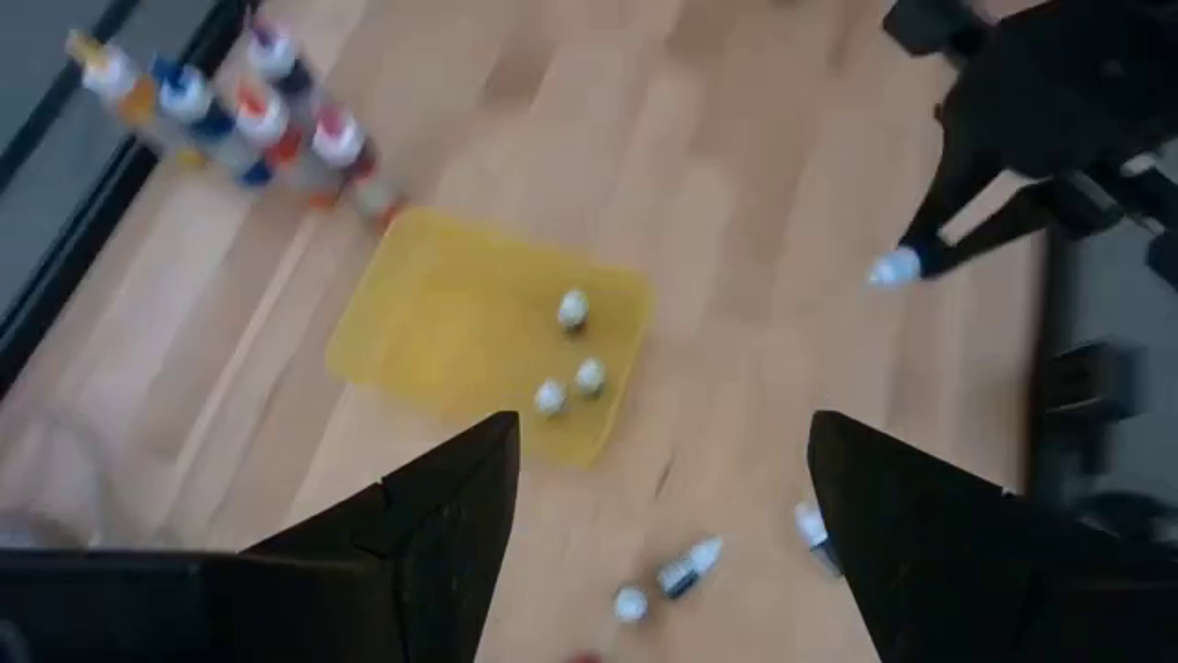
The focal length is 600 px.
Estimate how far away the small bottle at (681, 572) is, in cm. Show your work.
Actual size ≈ 4.9 cm
Edge pixels: (663, 592), (716, 538)
Size in pixels = √((716 − 663)² + (592 − 538)²) = 76 px
Distance = focal length × actual size ÷ size in pixels = 600 × 4.9 ÷ 76 = 38.7 cm
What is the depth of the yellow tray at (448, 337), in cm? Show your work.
Actual size ≈ 22.0 cm
Edge pixels: (364, 278), (627, 378)
Size in pixels = √((627 − 364)² + (378 − 278)²) = 281 px
Distance = focal length × actual size ÷ size in pixels = 600 × 22.0 ÷ 281 = 47.0 cm
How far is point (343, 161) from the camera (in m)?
0.40
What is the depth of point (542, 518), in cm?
40.4
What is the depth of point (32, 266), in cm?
45.2
